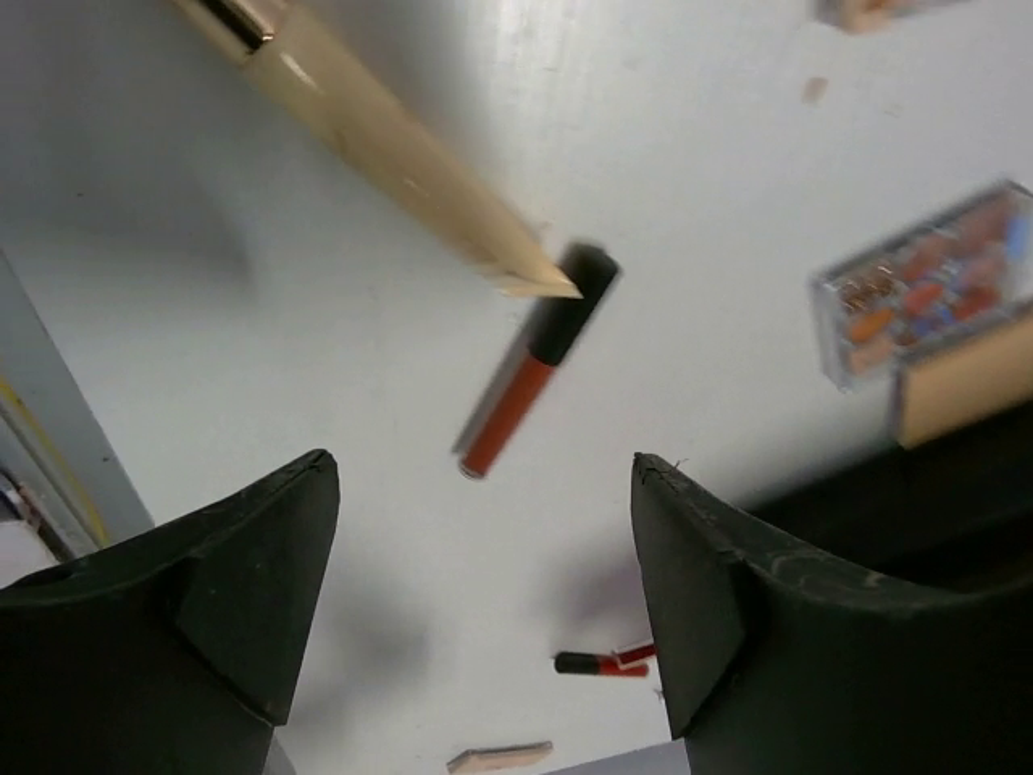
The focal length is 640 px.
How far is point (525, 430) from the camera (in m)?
0.251
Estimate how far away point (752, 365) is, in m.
0.253
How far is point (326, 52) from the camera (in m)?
0.123
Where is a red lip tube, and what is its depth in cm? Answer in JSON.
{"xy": [560, 318], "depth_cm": 19.7}
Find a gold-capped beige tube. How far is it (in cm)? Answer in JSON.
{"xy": [284, 49], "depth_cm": 11.9}
